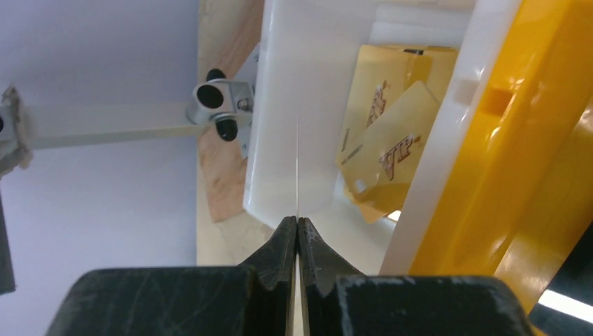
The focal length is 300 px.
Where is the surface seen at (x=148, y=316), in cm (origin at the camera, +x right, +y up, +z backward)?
(-1.5, -1.4, -3.0)

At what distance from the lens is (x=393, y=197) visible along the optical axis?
0.194m

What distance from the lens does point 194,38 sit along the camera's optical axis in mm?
562

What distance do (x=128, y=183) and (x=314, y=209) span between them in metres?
0.475

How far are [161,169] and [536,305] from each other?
1.994 ft

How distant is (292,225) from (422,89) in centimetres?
10.9

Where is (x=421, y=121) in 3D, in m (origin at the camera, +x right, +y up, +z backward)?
(0.068, 0.029, -0.173)

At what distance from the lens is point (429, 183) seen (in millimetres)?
100

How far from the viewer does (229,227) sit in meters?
0.480

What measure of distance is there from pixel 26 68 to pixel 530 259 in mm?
622

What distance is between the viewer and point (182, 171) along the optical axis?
2.056 feet

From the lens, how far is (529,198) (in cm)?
11.9

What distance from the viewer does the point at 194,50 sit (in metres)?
0.568

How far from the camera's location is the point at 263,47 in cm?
16.3

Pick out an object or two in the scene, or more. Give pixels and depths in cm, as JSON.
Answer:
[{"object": "white bin", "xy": [308, 84], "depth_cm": 18.8}]

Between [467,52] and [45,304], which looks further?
[45,304]

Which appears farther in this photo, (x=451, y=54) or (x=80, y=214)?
(x=80, y=214)

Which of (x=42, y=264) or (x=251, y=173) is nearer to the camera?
(x=251, y=173)
